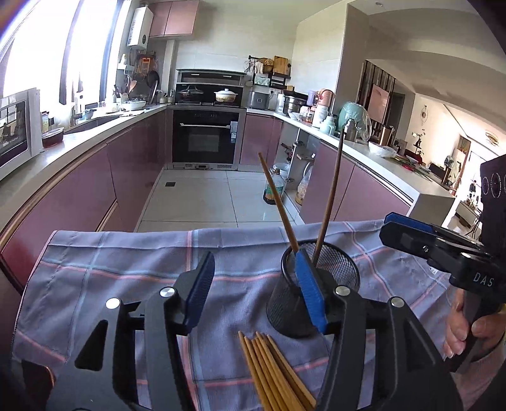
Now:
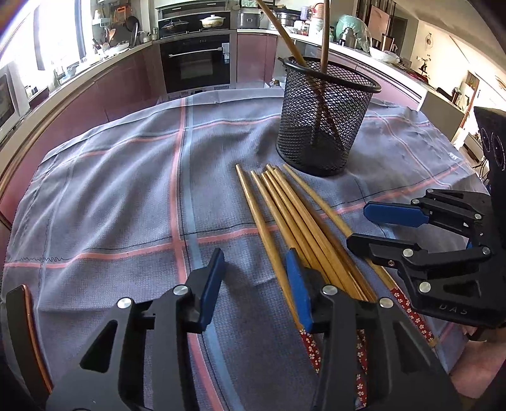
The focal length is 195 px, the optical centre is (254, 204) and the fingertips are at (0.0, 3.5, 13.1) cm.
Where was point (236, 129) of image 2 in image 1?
[234, 288]
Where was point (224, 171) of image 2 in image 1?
[224, 334]
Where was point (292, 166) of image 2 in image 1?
[276, 331]
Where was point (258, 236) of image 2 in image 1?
[248, 384]
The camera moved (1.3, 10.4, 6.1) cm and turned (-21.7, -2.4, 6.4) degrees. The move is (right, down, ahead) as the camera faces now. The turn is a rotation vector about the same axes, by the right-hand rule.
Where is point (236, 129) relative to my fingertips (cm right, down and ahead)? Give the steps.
Same point in image 1: (234, 288)
Lens distortion: too large to triangulate
Depth by eye ~ 21.4 cm
Right of the camera ~ -2.1 cm
Down from the camera ~ -8.7 cm
From the fingertips = (right, down, depth) - fingertips = (-2.1, -8.7, 21.4) - (0.0, 3.5, 13.1) = (-2.1, -12.2, 8.3) cm
Between the fingers? no
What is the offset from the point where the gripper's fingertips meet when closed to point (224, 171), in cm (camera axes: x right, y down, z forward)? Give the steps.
Same point in image 1: (224, 334)
Lens distortion: too large to triangulate
Depth by eye ~ 17.2 cm
Right of the camera ~ -2.8 cm
Down from the camera ~ -2.9 cm
From the fingertips = (right, down, depth) - fingertips = (-2.8, -2.9, 17.2) - (0.0, 3.5, 13.1) = (-2.8, -6.4, 4.1) cm
Between the fingers? no
